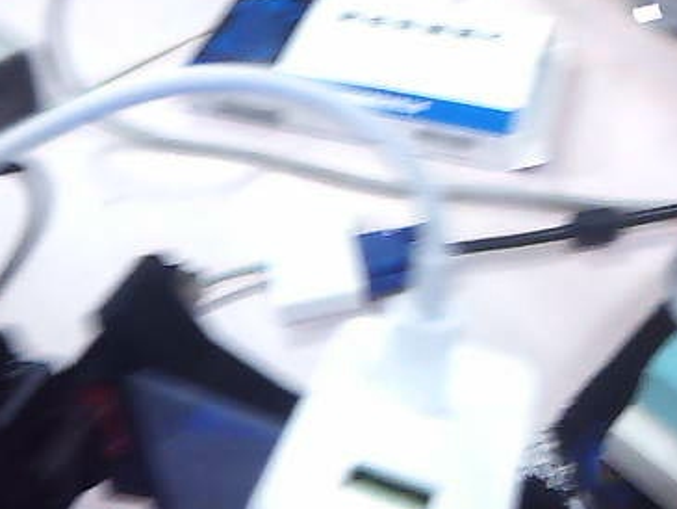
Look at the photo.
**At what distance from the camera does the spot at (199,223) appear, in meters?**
Its depth is about 0.422 m.

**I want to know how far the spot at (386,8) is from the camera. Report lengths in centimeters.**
48.2 cm, roughly.

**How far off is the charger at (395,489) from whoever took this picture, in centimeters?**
11.9 cm or so.

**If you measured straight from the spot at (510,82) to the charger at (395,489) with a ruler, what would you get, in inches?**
My estimate is 13.7 in.

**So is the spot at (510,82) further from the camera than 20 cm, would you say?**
Yes.

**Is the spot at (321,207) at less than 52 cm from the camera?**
Yes.

